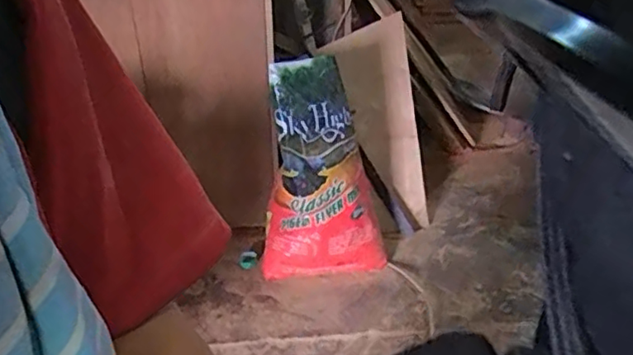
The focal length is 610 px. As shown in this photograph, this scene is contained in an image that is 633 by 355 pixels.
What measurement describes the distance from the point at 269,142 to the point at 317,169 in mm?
160

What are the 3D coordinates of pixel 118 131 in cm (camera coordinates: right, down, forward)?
(-12.3, -2.8, 37.7)

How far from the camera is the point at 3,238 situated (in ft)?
0.64

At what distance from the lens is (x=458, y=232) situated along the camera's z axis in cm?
208.5

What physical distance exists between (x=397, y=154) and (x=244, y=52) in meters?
0.71

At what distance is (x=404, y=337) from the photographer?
175.2 cm

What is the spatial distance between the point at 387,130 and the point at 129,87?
5.972 feet

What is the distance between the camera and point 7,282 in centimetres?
19.4

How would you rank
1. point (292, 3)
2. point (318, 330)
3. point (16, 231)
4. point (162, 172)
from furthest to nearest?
point (292, 3) → point (318, 330) → point (162, 172) → point (16, 231)

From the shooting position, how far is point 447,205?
232.8 centimetres

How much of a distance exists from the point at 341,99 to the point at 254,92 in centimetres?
25.5

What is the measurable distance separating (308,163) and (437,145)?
0.84 metres

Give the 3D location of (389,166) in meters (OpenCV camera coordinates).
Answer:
(0.256, -0.039, 2.129)

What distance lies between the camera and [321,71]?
175.9 centimetres

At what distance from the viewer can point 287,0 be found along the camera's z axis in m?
1.97

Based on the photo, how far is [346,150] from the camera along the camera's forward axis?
1803 mm

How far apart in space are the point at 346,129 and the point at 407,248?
51.2cm

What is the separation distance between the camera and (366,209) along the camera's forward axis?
1873 mm

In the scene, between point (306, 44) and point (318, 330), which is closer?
point (318, 330)

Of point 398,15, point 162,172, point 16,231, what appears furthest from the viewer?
point 398,15

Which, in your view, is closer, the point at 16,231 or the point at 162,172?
the point at 16,231

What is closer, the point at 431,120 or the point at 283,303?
the point at 283,303

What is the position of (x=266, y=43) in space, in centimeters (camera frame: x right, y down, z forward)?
(-14.0, -37.7, 170.8)
